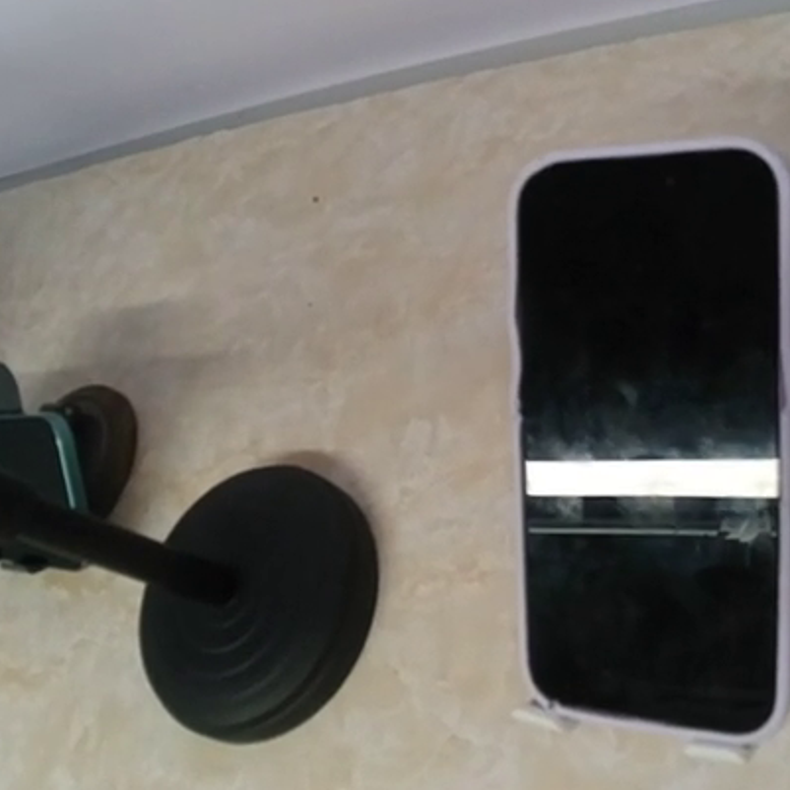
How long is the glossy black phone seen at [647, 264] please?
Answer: 14.5 cm
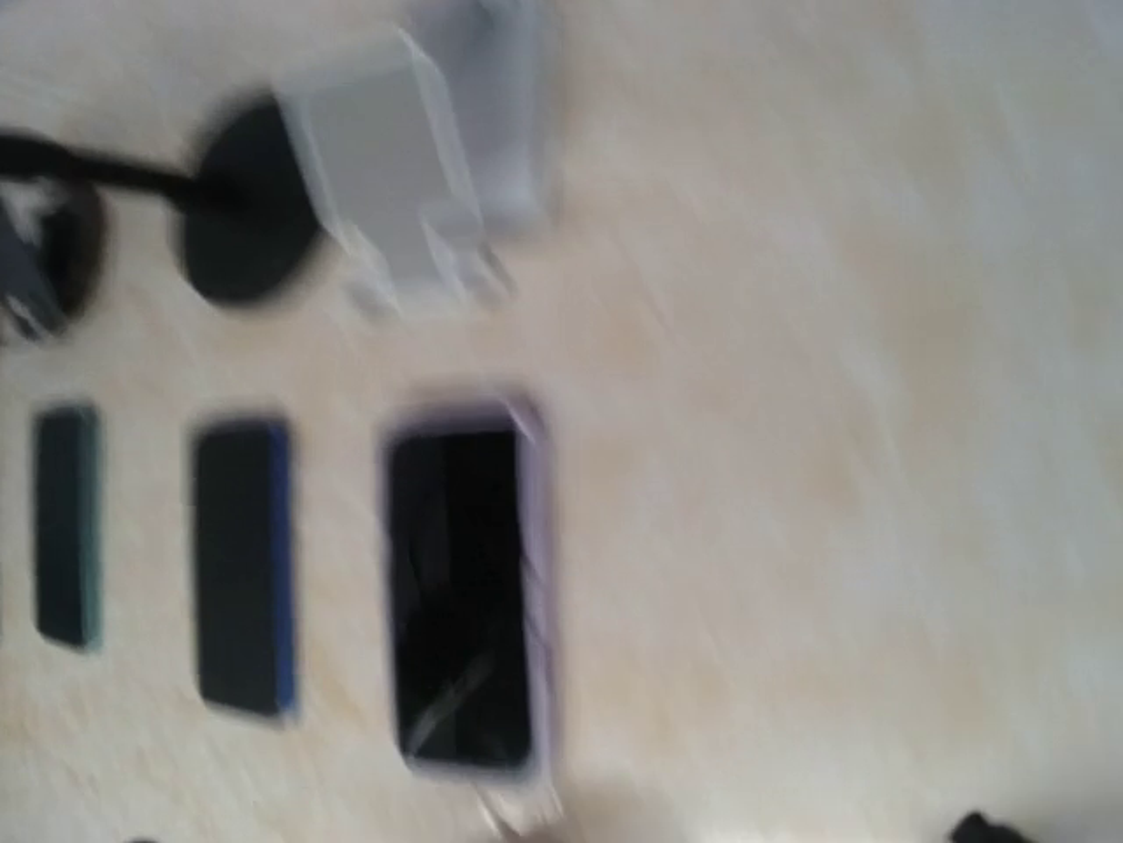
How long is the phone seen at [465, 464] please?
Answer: 14.7 cm
